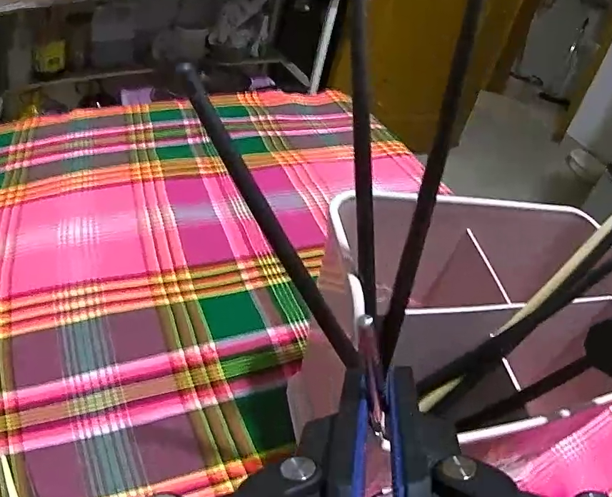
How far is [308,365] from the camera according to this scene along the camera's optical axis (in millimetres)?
229

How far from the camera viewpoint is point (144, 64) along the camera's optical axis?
1.31 metres

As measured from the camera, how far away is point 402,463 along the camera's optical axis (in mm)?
78

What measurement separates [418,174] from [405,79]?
130.9 cm

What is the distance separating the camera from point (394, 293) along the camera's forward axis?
5.58 inches

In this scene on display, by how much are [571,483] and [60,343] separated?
1.121ft

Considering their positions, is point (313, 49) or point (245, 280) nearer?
point (245, 280)

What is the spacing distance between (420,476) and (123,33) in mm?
1487

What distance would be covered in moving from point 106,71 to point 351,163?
3.807 feet

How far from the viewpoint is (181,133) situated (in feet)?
1.46

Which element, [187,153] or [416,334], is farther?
[187,153]

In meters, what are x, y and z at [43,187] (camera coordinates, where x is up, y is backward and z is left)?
(0.056, -0.346, 0.240)

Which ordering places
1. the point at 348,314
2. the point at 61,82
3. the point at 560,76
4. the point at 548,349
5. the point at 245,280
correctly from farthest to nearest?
the point at 560,76 > the point at 61,82 > the point at 245,280 > the point at 548,349 > the point at 348,314

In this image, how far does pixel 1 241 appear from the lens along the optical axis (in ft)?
0.95

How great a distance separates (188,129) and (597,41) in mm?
3927

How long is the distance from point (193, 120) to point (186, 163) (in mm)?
87

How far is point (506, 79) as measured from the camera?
2.98 meters

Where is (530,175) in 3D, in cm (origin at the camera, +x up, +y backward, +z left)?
(39.9, -207.4, -116.6)

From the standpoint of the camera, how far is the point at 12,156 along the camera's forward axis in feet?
1.22

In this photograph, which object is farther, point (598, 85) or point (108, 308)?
point (598, 85)

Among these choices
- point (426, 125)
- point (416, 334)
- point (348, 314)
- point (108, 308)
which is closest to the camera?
point (348, 314)

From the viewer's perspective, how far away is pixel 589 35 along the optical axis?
2.93 metres

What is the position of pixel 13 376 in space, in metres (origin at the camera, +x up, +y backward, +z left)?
(-0.074, -0.220, 0.184)
